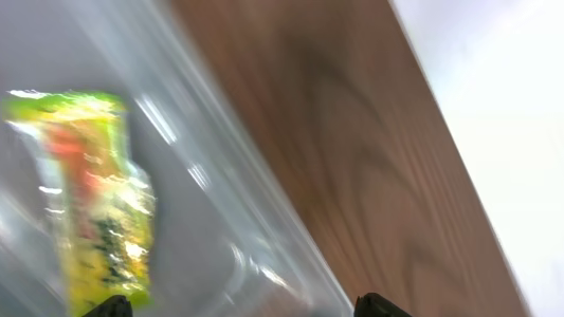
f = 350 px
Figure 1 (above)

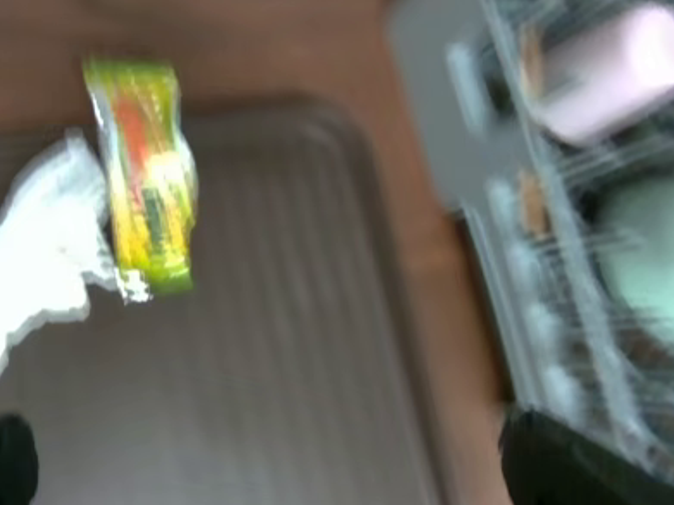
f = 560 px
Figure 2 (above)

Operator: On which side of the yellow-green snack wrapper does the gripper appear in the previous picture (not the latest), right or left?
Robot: right
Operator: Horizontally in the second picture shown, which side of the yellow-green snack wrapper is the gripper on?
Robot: right
